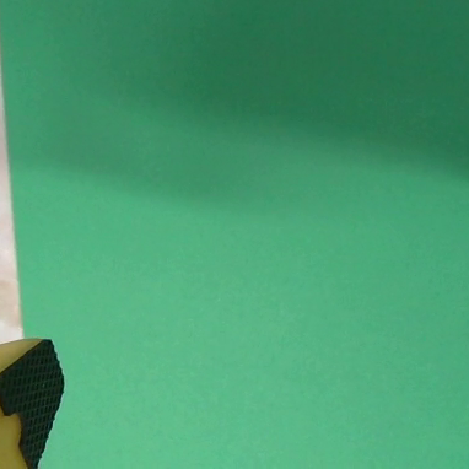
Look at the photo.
Query: How far should the end effector advance along its axis to be level with the green sheet @ column 335, row 155?
Result: 5.3 cm
Query: Check whether the green sheet @ column 335, row 155 lies right of the TCP. True or false?
Result: True
